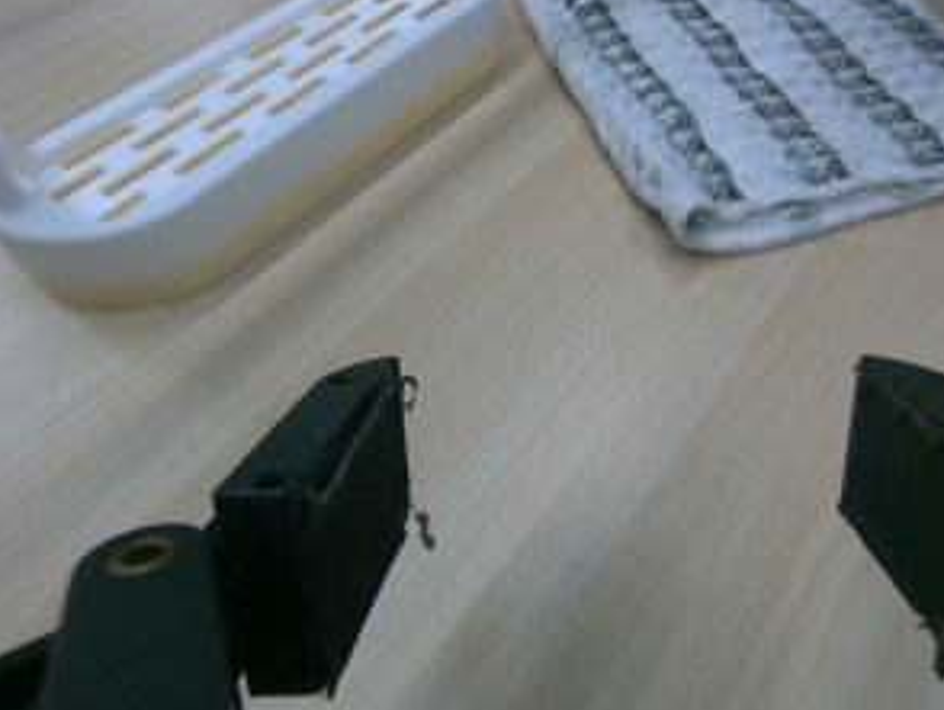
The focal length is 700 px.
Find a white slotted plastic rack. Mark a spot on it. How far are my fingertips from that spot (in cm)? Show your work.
Where the fingertips would meet: at (631, 396), depth ≈ 11.4 cm
White slotted plastic rack: at (133, 187), depth ≈ 17.7 cm
Forward = object depth − fingertip depth = 17.7 − 11.4 = 6.3 cm
Right of the fingertips ≈ -12.2 cm
Down from the fingertips ≈ -4.9 cm
Straight-line distance = √(forward² + right² + down²) = √(6.3² + (-12.2)² + (-4.9)²) = 14.6 cm
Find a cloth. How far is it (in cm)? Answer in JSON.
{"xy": [794, 107], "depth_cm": 22.1}
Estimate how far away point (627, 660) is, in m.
0.126
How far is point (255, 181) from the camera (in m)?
0.171
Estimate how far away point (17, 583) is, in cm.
13.1
